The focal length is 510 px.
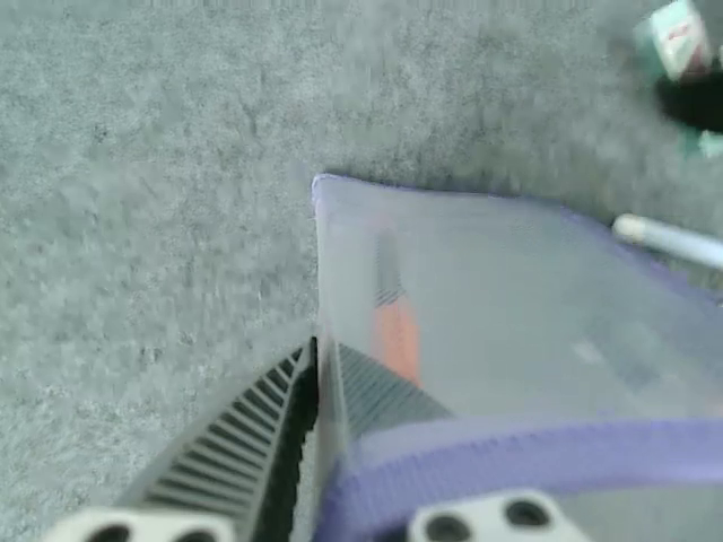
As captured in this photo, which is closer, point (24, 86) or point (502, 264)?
point (502, 264)

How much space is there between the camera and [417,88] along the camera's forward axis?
27.5cm

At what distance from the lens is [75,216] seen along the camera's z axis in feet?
0.87

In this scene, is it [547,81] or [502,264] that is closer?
[502,264]

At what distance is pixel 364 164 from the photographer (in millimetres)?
272

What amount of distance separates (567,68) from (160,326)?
257mm

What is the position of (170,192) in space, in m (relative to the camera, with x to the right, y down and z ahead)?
(-0.099, -0.041, 0.268)

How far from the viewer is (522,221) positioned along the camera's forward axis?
8.94 inches

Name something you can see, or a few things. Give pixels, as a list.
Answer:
- pouch [508,328]

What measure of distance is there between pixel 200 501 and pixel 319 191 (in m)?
0.22

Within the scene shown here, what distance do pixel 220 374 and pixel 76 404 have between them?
7.4 cm

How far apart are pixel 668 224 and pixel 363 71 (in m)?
0.18

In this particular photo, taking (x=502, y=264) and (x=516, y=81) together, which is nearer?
(x=502, y=264)

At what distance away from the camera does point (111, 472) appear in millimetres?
260

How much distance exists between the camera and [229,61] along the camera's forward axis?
272 millimetres

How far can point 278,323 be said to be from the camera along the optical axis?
0.877ft

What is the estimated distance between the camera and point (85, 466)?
26.0 centimetres

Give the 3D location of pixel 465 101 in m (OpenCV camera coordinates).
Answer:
(0.057, -0.092, 0.275)
